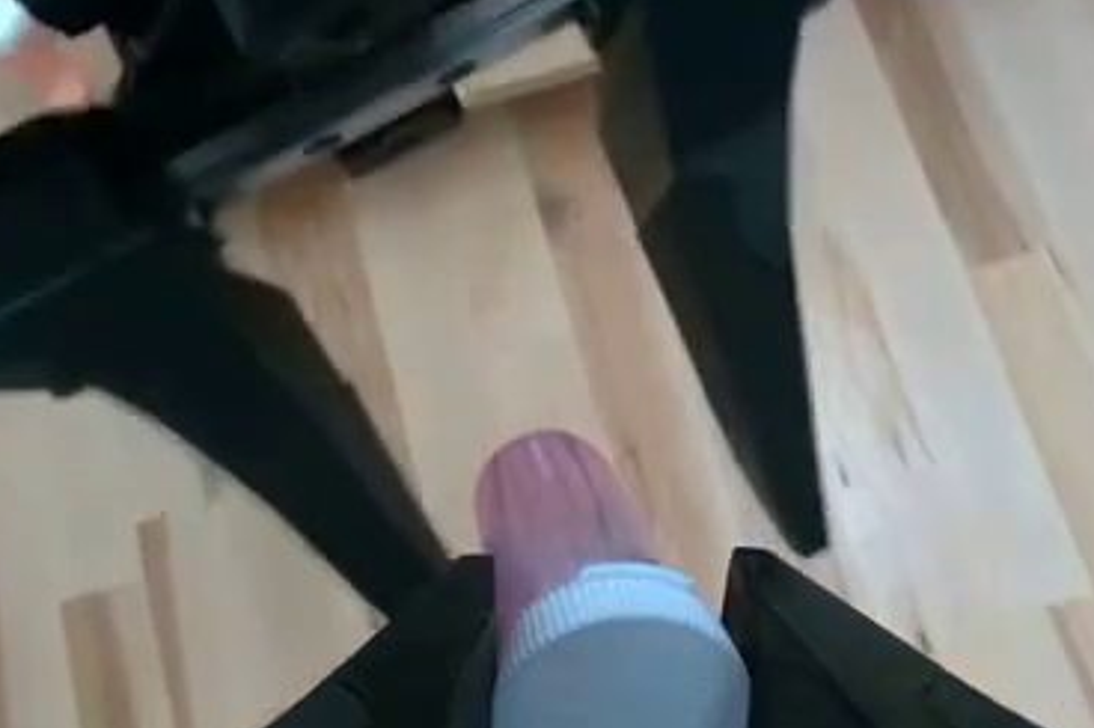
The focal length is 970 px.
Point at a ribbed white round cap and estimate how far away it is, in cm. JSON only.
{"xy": [622, 690], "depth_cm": 8.9}
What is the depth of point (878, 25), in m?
0.46
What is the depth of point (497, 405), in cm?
44.1
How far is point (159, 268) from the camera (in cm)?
11.0
